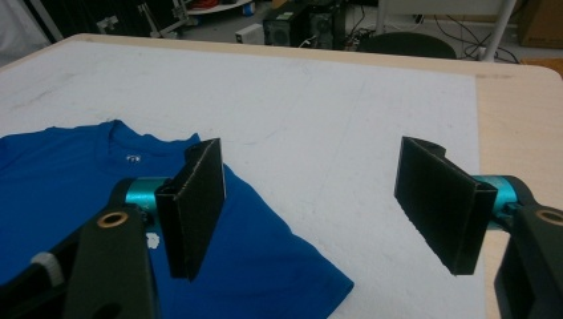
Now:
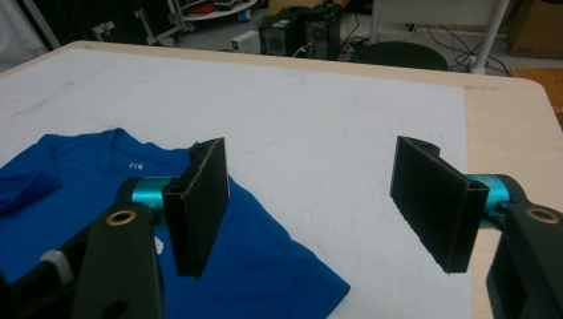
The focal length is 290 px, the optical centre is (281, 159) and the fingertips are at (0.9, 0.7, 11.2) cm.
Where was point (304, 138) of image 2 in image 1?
[307, 129]
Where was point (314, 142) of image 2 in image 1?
[316, 133]
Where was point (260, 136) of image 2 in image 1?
[261, 127]
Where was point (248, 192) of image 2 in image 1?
[248, 184]
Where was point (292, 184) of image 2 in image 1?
[294, 176]
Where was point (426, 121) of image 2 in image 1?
[435, 111]
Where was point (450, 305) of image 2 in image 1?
[461, 303]
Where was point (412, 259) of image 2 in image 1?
[420, 255]
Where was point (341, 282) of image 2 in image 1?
[345, 279]
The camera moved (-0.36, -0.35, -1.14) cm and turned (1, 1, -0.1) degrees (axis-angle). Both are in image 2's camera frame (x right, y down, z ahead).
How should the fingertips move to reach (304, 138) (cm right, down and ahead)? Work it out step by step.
Same point in image 1: (307, 129)
Lens distortion: small
Corrected for the turn = (307, 129) rotated by (-1, -1, 0.1) degrees = (302, 134)
Shift in y = 134 − 138 = -4 px, too small to triangulate
Depth ≈ 32.6 cm
Right of the camera = (x − centre x) × depth ÷ focal length = (304 − 281) × 32.6 ÷ 290 = 2.6 cm
Down from the camera = (y − centre y) × depth ÷ focal length = (138 − 159) × 32.6 ÷ 290 = -2.4 cm
Offset = (right, down, depth) − fingertips = (2.6, -2.4, 32.6) − (0.9, 0.7, 11.2) = (1.7, -3.1, 21.4) cm
Would closing now pinch that exact spot? no
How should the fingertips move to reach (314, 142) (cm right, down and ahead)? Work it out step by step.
Same point in image 1: (316, 133)
Lens distortion: small
Corrected for the turn = (316, 133) rotated by (-1, -1, 0.1) degrees = (311, 138)
Shift in y = 138 − 142 = -4 px, too small to triangulate
Depth ≈ 31.9 cm
Right of the camera = (x − centre x) × depth ÷ focal length = (314 − 281) × 31.9 ÷ 290 = 3.6 cm
Down from the camera = (y − centre y) × depth ÷ focal length = (142 − 159) × 31.9 ÷ 290 = -1.9 cm
Offset = (right, down, depth) − fingertips = (3.6, -1.9, 31.9) − (0.9, 0.7, 11.2) = (2.7, -2.6, 20.7) cm
Would closing now pinch that exact spot? no
